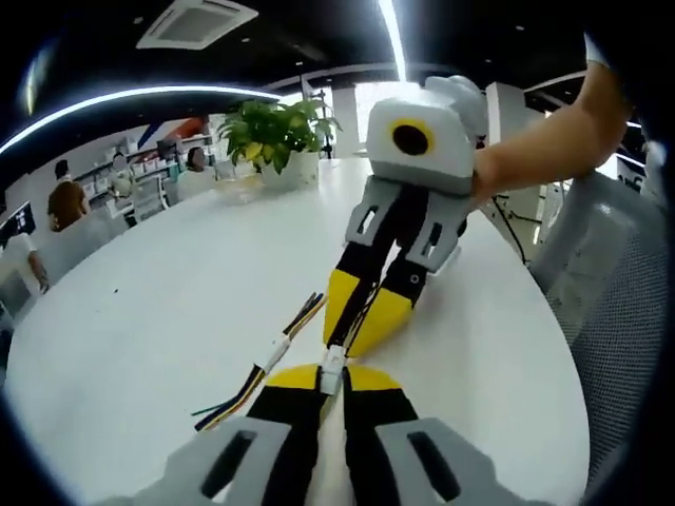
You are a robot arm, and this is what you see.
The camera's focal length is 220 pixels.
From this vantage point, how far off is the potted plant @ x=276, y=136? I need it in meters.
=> ~0.541 meters
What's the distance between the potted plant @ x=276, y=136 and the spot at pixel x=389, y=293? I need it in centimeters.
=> ~59.0 centimeters
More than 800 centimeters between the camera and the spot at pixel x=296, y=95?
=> nope
